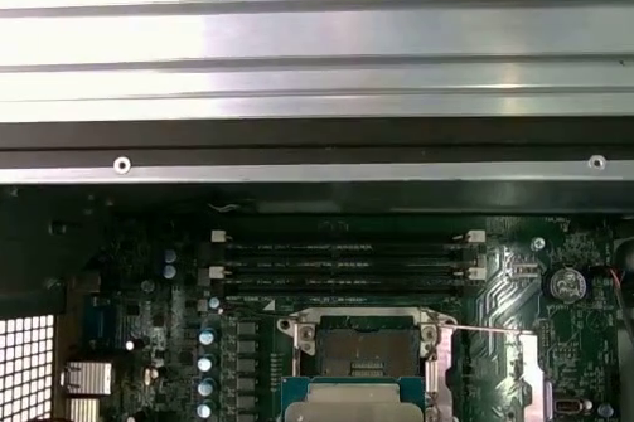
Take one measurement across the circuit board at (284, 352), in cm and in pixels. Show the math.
True size ≈ 30.4 cm
Opposite edges: (82, 349), (616, 359)
Size in the image = sqrt((616 - 82)^2 + (359 - 349)^2) = 534 px
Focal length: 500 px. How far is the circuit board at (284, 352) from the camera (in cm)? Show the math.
Depth = focal length * true size / size in the image = 500 * 30.4 / 534 = 28.5 cm
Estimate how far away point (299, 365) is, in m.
0.284
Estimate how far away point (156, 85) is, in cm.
32.5
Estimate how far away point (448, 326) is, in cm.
28.3
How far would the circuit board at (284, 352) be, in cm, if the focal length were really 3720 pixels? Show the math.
Depth = focal length * true size / size in the image = 3720 * 30.4 / 534 = 211.8 cm
